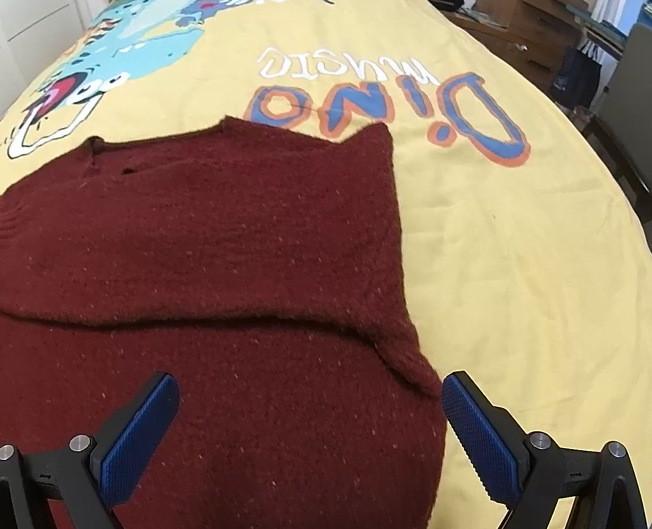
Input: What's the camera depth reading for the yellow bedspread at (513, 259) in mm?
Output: 242 millimetres
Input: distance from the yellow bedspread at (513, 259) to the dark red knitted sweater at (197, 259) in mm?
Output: 263 millimetres
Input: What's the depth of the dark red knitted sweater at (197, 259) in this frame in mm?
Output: 226 millimetres
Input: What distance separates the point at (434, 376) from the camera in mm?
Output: 186 millimetres
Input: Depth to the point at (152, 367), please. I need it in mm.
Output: 185 millimetres
